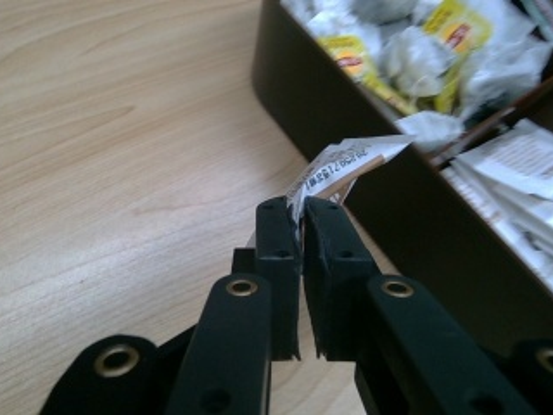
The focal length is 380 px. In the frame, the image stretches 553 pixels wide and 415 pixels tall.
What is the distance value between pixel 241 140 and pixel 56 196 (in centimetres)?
9.3

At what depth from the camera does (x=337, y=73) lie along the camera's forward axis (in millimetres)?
152

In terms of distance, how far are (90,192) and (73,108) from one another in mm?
51

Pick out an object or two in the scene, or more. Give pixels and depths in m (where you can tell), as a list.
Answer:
- box wall (299,82): 0.175 m
- small white printed sachet (341,161)

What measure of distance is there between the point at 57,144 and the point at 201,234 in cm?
8.4

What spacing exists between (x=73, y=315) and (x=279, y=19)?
0.502ft

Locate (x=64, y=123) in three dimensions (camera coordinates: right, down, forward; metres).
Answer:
(-0.107, -0.042, 0.183)

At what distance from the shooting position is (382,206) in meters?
0.170

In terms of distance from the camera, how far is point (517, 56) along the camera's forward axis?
0.619 feet

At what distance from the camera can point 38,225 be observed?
16.0cm

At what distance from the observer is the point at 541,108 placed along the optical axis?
0.215 metres

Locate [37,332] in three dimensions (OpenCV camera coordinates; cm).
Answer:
(-9.5, 5.0, 14.3)

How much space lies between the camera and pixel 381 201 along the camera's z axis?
16.9cm

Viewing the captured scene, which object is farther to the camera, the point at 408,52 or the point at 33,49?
the point at 33,49

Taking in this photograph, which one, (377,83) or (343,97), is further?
(377,83)

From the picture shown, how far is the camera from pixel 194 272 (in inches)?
6.51

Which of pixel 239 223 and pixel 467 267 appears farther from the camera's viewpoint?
pixel 239 223

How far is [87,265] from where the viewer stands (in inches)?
6.19
